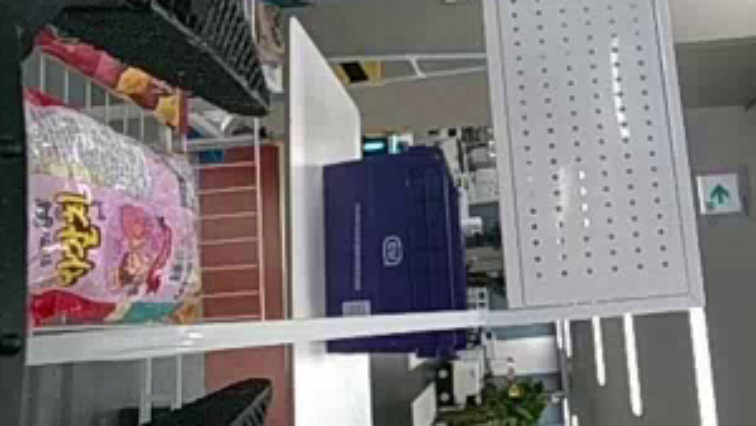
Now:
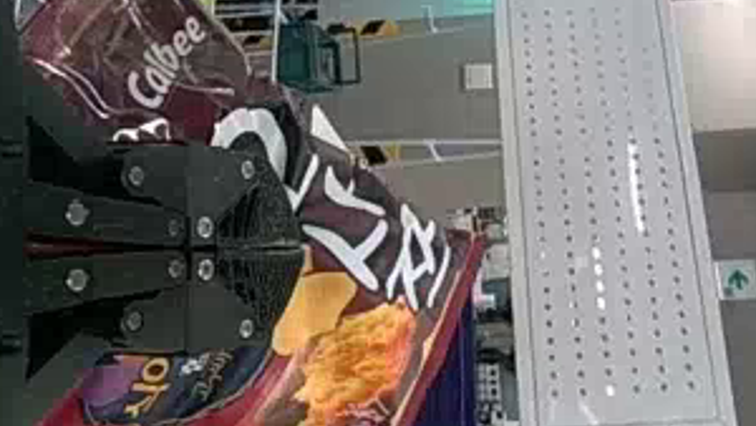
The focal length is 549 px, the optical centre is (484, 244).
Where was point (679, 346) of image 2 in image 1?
[653, 230]
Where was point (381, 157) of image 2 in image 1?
[362, 74]
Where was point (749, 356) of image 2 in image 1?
[728, 268]
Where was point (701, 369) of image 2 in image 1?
[675, 251]
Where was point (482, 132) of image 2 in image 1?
[466, 46]
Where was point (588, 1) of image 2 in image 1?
out of view
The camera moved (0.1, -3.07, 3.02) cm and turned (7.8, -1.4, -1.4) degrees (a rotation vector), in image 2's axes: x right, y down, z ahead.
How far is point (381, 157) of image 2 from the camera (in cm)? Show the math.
Match in image 1: (362, 74)
Lens distortion: small
Without the rotation = (362, 74) rotated by (-7.8, 1.4, 1.4) degrees = (383, 151)
Parallax in y = 151 - 157 = -6 px, too small to triangulate
Estimated depth ≈ 227.0 cm
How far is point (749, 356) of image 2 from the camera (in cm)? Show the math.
Match in image 1: (728, 268)
Lens distortion: small
Without the rotation = (728, 268) rotated by (-7.8, 1.4, 1.4) degrees = (747, 351)
Parallax in y = 351 - 356 = -5 px, too small to triangulate
Estimated depth ≈ 316.0 cm
